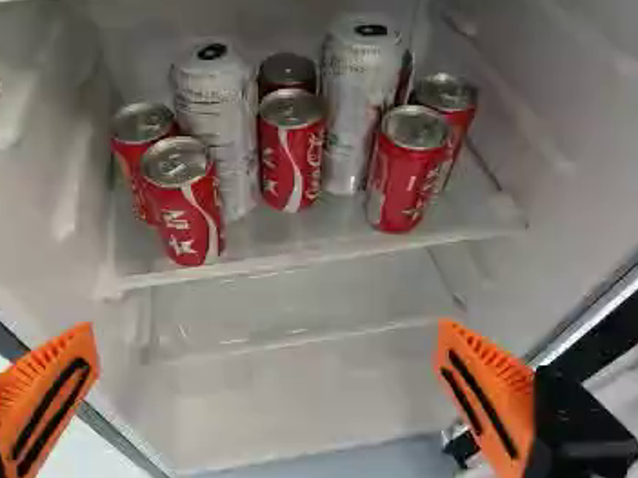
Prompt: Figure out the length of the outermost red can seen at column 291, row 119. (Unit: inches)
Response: I make the outermost red can seen at column 291, row 119 about 4 inches.

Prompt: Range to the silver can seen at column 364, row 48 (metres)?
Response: The camera is 0.32 metres from the silver can seen at column 364, row 48.

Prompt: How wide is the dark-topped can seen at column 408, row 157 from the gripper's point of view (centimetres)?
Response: Looks like 5 centimetres.

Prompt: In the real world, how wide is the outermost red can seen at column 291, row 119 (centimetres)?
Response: About 5 centimetres across.

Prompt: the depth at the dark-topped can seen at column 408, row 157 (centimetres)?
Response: It's about 33 centimetres away.

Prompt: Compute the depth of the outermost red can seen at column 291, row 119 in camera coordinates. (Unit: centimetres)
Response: Its depth is about 35 centimetres.

